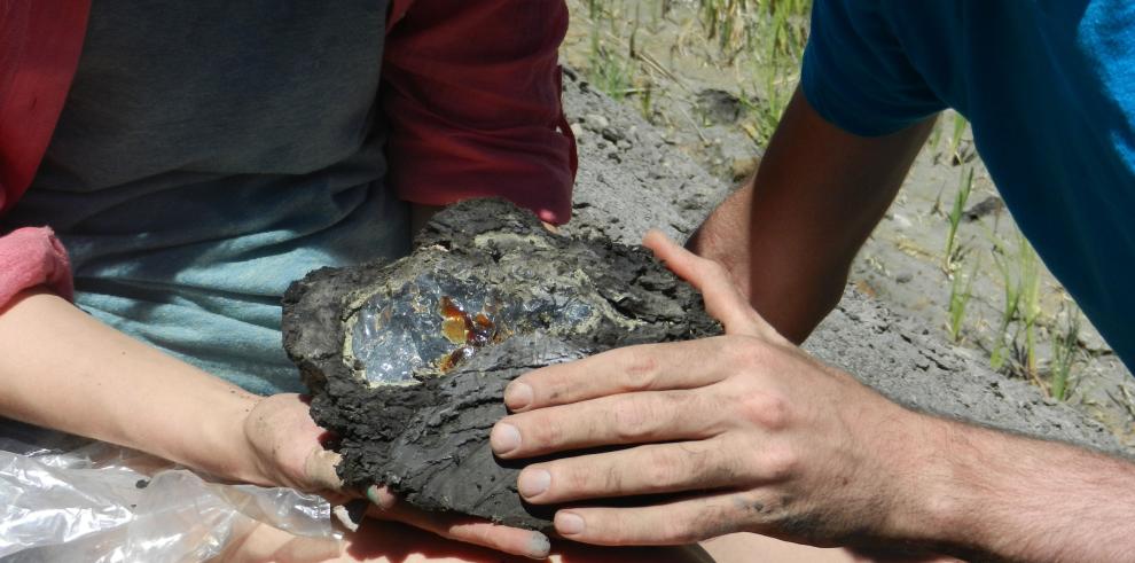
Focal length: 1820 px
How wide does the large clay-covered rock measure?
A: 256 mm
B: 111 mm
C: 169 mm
C
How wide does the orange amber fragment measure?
29 mm
